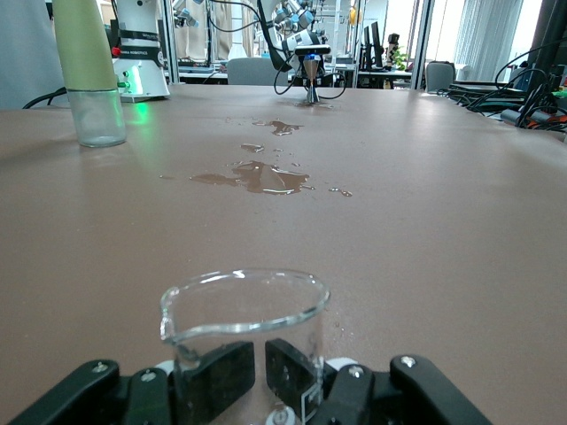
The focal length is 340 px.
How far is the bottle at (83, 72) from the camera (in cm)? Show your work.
Physical size ≈ 6.9 cm
Edges: (63, 77), (112, 67)
Size in pixels = √((112 - 63)² + (77 - 67)²) = 50 px
Distance = focal length · physical size / size in pixels = 340 · 6.9 / 50 = 46.9 cm
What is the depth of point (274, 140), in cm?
60.6
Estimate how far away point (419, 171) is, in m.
0.460
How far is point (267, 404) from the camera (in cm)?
10.7
